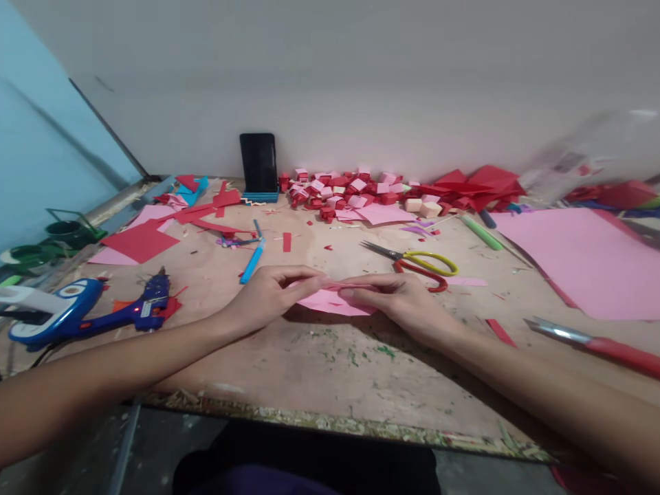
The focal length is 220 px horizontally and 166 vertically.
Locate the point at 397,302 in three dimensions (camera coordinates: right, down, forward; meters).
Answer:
(0.071, 0.079, 0.251)

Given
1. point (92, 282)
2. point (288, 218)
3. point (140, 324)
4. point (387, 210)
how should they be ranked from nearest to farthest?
point (140, 324) < point (92, 282) < point (288, 218) < point (387, 210)

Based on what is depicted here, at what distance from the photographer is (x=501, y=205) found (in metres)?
0.56

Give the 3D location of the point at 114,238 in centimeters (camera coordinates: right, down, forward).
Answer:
(-42.6, -2.4, 37.0)

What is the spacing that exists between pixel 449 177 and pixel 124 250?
72.3 centimetres

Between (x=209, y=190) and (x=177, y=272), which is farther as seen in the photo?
(x=209, y=190)

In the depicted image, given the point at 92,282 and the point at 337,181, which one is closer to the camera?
the point at 92,282

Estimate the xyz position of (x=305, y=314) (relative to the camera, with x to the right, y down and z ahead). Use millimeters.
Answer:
(-36, 123, 303)

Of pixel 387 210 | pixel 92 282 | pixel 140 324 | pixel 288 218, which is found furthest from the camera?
pixel 387 210

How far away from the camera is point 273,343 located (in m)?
0.27

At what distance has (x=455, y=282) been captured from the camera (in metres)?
0.38

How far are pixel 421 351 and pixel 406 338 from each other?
22mm

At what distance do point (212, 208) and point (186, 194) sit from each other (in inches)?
4.30

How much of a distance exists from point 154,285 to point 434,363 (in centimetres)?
38.9

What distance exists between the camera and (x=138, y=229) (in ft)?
1.30

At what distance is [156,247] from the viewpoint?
367 mm

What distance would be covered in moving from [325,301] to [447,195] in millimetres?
437

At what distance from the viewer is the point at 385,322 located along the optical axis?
305 millimetres

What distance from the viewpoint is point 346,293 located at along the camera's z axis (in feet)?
0.92

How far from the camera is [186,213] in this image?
444 millimetres

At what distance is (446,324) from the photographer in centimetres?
24.3

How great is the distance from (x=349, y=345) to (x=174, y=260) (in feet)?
1.09

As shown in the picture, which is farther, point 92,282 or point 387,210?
point 387,210
